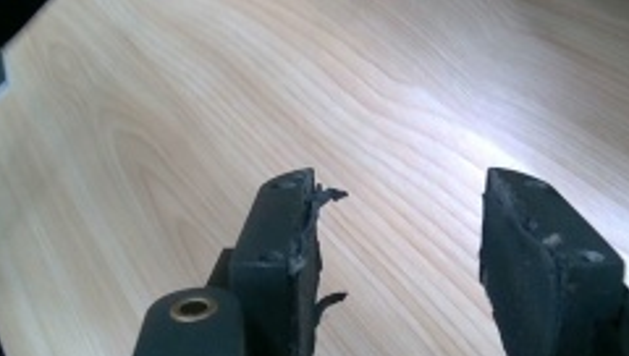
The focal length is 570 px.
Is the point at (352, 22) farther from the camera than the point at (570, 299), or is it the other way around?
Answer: The point at (352, 22).
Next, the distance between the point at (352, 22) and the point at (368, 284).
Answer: 14.2 cm.
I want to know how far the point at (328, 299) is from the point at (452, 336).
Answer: 5.6 cm.
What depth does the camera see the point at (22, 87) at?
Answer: 43.2 cm.
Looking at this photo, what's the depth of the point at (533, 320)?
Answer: 7.7 cm.
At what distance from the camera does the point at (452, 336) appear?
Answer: 21.4 cm.
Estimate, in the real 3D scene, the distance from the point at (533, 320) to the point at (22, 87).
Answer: 43.9 cm.
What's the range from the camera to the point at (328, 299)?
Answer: 24.5 cm.
